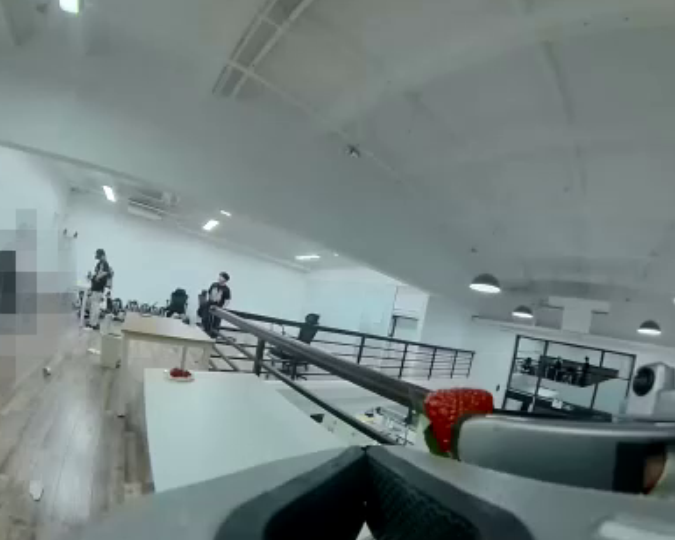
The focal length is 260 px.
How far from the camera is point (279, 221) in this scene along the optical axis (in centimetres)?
346.8

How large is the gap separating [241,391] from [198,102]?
3139mm

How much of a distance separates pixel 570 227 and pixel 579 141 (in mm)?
1803

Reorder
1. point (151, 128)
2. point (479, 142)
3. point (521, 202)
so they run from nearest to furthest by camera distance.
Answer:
1. point (151, 128)
2. point (479, 142)
3. point (521, 202)

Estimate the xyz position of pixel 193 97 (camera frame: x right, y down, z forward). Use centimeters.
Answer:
(-162.5, -199.3, 264.6)

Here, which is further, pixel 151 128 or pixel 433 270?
pixel 433 270

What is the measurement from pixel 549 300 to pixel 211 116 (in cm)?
713.2

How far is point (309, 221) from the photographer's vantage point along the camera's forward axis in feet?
12.18

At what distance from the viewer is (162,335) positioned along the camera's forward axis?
198.4 centimetres

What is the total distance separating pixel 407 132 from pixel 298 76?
1.49m

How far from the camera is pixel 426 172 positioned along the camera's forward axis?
3.86 m

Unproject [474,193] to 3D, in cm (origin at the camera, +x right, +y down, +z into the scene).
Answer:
(214.4, -128.2, 390.7)

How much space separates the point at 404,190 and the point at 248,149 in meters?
2.61

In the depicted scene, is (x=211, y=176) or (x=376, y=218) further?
(x=376, y=218)

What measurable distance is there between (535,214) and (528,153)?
1319 millimetres

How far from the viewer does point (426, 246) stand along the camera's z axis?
5245 millimetres

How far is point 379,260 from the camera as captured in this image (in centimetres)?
453.9

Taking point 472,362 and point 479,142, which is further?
point 472,362

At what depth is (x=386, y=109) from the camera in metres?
3.02

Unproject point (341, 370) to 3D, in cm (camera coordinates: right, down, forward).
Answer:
(1.0, 42.8, 106.6)

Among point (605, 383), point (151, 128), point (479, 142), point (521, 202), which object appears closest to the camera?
point (151, 128)

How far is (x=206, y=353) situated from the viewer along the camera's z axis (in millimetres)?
2219

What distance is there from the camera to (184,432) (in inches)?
26.55
